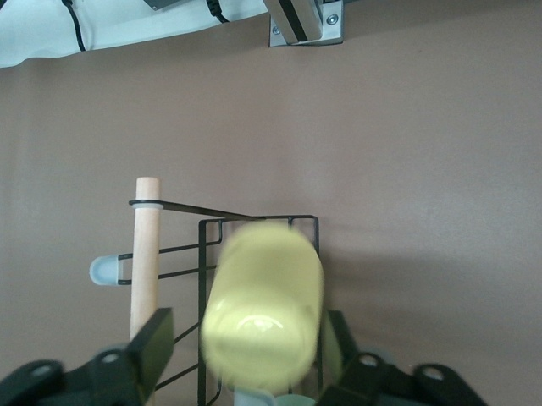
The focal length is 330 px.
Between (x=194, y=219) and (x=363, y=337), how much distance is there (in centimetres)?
21.7

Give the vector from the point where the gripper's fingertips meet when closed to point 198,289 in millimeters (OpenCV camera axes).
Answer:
(-71, 34, 194)

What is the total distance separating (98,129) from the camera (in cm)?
44.0

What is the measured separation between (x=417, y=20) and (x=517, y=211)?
199 mm

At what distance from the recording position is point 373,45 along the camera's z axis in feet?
1.065

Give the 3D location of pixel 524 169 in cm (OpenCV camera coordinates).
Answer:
(21.1, -2.9, 27.2)

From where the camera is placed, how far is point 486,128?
285 millimetres

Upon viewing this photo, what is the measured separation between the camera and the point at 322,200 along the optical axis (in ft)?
1.075

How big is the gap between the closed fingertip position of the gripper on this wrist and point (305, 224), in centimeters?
17.6

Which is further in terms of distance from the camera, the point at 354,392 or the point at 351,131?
the point at 351,131

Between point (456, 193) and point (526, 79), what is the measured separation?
0.112 metres

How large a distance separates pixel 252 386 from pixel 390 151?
0.799 ft

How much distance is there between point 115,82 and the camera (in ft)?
1.438

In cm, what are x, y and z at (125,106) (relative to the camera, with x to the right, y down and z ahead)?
(-19.3, -12.9, 42.7)

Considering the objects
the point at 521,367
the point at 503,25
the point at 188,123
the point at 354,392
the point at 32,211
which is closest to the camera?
the point at 354,392

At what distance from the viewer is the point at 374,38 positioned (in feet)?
1.066

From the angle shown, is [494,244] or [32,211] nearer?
[494,244]

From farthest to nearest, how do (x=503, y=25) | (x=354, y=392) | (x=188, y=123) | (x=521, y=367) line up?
(x=188, y=123) → (x=503, y=25) → (x=521, y=367) → (x=354, y=392)

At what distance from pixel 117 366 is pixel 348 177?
0.260m

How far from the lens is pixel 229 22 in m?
0.385

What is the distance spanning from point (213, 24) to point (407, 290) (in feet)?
1.199

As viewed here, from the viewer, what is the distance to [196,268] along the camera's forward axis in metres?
0.364

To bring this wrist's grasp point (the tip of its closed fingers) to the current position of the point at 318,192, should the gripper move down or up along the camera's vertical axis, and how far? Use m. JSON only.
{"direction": "up", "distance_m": 0.072}

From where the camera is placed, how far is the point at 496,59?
0.941 ft

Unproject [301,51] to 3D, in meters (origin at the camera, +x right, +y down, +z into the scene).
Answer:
(0.030, -0.165, 0.350)

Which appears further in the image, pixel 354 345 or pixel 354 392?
pixel 354 345

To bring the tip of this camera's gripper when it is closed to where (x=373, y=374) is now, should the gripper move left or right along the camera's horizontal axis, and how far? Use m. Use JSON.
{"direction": "right", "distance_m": 0.043}
